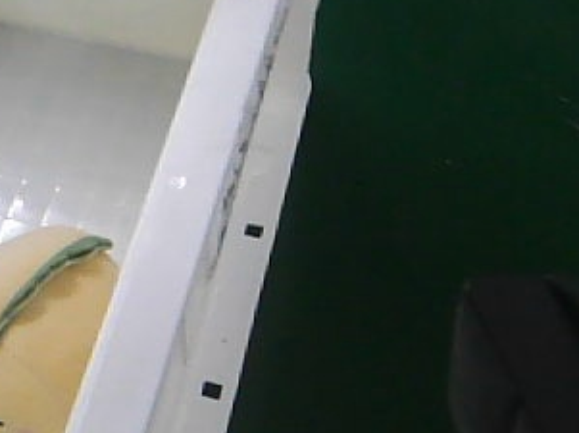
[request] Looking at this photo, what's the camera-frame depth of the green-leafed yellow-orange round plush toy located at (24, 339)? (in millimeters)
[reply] The camera is 326 millimeters from the green-leafed yellow-orange round plush toy located at (24, 339).
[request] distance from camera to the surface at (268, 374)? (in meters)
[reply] I'd estimate 0.371 meters.
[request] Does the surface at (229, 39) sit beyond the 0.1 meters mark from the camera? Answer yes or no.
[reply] yes
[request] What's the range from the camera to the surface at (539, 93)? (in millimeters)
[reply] 444 millimeters, roughly.
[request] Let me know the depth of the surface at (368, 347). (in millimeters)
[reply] Maybe 380 millimeters.
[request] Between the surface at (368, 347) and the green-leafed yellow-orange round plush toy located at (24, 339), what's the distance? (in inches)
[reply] It comes to 5.2 inches.
